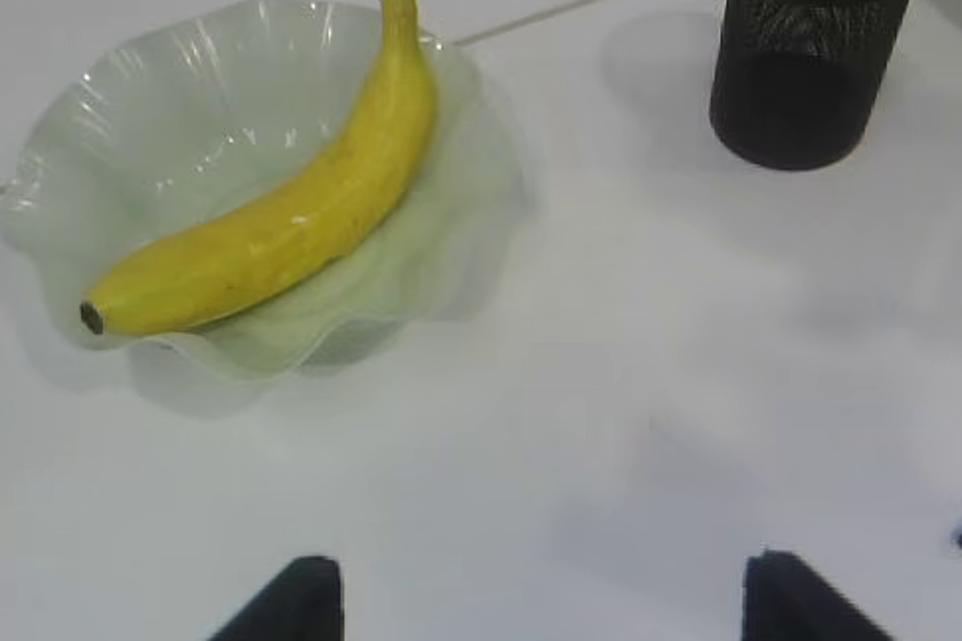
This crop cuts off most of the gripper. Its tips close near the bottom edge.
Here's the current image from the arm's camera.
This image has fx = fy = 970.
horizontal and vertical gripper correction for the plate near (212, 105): 15.9 cm to the left, then 1.9 cm up.
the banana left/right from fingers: 13.3 cm to the left.
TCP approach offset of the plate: 39.7 cm.
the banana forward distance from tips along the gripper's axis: 29.1 cm.
